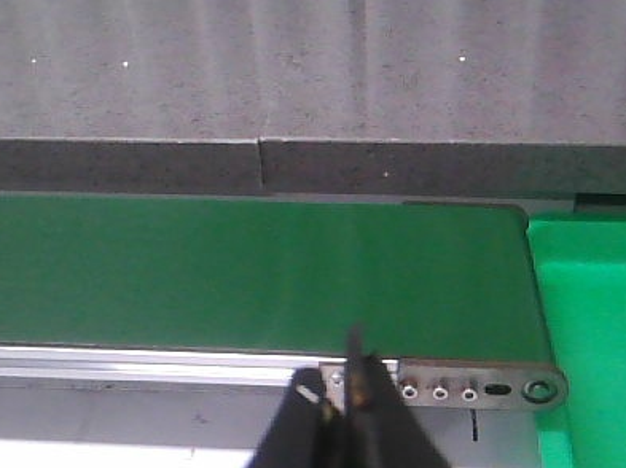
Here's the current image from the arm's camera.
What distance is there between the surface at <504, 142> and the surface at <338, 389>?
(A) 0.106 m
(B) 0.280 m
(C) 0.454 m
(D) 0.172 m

(C) 0.454 m

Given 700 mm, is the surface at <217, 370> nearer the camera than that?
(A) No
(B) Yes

(B) Yes

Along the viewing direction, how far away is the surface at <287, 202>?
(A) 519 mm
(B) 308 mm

(A) 519 mm

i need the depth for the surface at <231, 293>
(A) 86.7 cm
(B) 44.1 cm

(B) 44.1 cm

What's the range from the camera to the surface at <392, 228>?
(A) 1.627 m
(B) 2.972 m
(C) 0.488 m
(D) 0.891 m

(C) 0.488 m

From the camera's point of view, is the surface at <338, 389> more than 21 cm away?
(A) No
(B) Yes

(A) No

